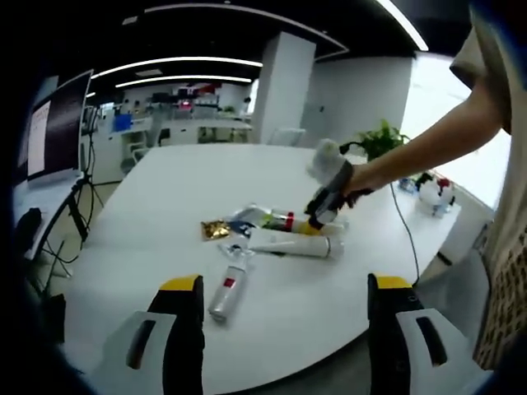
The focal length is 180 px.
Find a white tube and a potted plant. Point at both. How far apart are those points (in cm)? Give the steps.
White tube: at (266, 240), depth ≈ 33.1 cm
Potted plant: at (380, 141), depth ≈ 91.3 cm
Difference in the image plane ≈ 78.7 cm
Depth difference = 91.3 − 33.1 = 58.2 cm
Total distance = √(difference in the image plane² + depth difference²) = √(78.7² + 58.2²) = 97.9 cm
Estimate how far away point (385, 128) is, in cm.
90.9
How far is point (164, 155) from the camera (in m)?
0.730
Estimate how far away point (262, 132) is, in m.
2.696
